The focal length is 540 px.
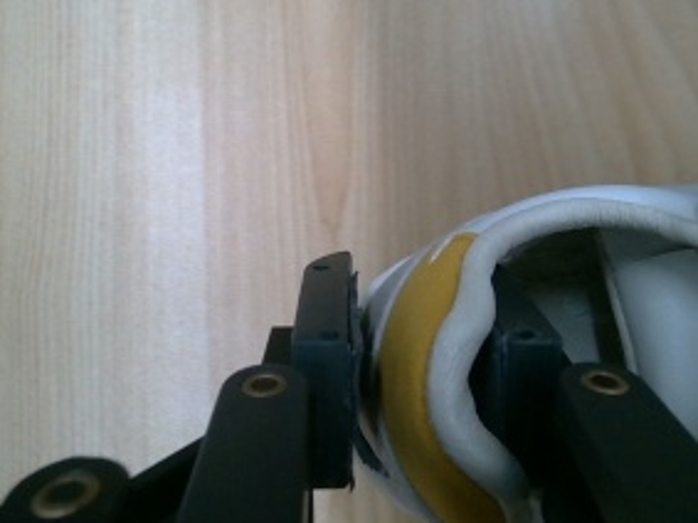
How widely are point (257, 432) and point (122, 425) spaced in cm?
11.2

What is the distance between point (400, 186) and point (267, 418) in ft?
0.375

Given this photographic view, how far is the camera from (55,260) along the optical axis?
0.162 metres

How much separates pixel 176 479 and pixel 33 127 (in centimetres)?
14.6

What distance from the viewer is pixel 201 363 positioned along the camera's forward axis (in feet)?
0.522

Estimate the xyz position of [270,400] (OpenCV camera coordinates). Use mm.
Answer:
(-10, 18, 69)

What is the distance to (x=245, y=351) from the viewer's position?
160 millimetres

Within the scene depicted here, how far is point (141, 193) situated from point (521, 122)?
12.2 cm

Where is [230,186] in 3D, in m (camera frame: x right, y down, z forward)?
(-0.037, -0.023, 0.167)

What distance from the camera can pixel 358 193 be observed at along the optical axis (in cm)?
16.7

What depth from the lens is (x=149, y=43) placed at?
174 mm

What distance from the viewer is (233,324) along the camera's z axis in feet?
0.528

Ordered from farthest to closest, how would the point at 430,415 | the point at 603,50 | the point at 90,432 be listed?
the point at 603,50 > the point at 90,432 > the point at 430,415

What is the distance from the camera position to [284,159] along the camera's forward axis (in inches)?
6.64

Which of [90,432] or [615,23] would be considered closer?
[90,432]

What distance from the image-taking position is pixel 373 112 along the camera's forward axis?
0.171m

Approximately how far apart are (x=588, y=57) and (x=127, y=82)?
15.1cm

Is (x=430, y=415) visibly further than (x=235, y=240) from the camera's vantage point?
No

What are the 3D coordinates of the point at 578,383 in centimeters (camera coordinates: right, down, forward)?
(3.0, 1.6, 6.9)

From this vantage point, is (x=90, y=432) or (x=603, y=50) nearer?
(x=90, y=432)

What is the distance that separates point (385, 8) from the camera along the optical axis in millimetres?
177

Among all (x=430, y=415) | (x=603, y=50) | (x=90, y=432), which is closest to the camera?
(x=430, y=415)

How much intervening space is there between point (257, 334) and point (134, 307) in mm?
38
